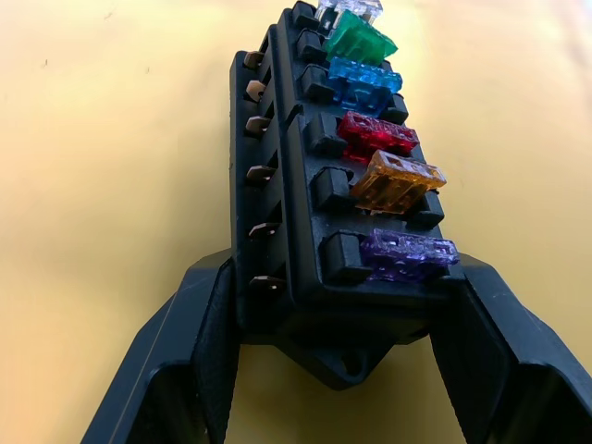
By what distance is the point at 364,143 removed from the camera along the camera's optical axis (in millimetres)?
86

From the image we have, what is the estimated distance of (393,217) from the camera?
0.082m

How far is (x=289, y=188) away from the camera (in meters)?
0.083

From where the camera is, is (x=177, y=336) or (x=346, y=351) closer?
(x=177, y=336)

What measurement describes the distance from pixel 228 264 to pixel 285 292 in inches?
0.69

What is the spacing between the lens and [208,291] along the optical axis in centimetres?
7.0

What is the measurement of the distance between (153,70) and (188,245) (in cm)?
8.8

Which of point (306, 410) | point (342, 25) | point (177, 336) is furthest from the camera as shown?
point (342, 25)

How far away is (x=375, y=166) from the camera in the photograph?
2.93 inches

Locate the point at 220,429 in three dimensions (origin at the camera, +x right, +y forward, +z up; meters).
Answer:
(-0.014, 0.068, -0.040)

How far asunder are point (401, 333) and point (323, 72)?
0.069 metres

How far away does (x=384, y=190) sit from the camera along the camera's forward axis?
0.251 ft

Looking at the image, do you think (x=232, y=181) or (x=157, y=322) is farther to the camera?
(x=232, y=181)

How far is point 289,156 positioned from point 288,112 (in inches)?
0.62

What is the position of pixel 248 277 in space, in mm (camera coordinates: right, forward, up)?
(-10, 79, -12)

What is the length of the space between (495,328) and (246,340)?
0.157ft

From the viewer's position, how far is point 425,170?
7.9cm

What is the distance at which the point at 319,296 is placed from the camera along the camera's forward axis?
0.066 metres

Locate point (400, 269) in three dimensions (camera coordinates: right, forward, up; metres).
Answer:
(0.020, 0.069, -0.010)

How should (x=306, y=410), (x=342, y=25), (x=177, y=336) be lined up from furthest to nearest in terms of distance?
(x=342, y=25)
(x=306, y=410)
(x=177, y=336)

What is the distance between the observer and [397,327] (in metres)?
0.078
